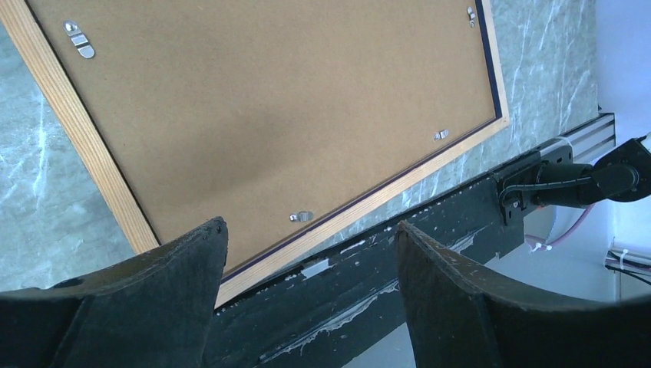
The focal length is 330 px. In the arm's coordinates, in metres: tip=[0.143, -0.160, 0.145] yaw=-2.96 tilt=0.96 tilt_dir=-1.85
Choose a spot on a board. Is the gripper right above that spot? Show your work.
Board: at (252, 111)
Where the gripper would land: (226, 198)
Gap right in the image ≈ 0.021 m
Gap up in the image ≈ 0.070 m
Image right, in the arm's axes = (cos(yaw), sin(yaw)) = (cos(-2.96), sin(-2.96)) = (-0.984, -0.181)
Image up, in the arm's axes = (-sin(yaw), cos(yaw)) = (0.181, -0.984)
Move = gap right × image right + gap up × image up = 0.021 × (-0.984, -0.181) + 0.070 × (0.181, -0.984) = (-0.008, -0.073) m
New position = tip + move = (0.143, -0.160) + (-0.008, -0.073) = (0.135, -0.233) m
Length of the move = √((-0.008)² + (-0.073)²) = 0.073 m
Lined up (within 0.02 m)? 0.073 ≥ 0.02, so no
